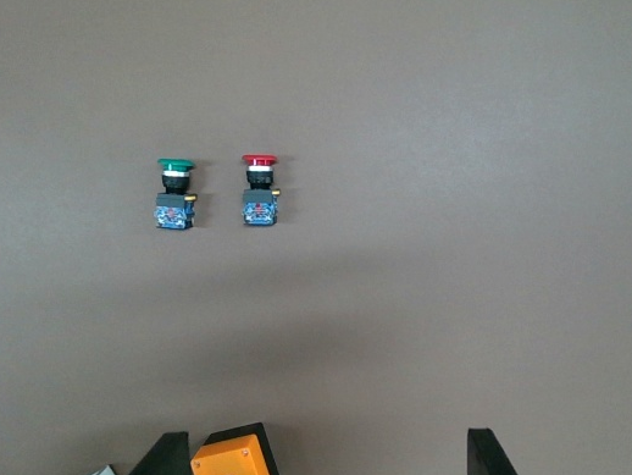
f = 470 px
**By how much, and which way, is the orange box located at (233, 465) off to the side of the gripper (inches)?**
left: 5.1 inches

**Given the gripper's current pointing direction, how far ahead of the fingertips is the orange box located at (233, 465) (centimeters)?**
35.0 centimeters

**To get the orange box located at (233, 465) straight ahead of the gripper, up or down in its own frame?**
down

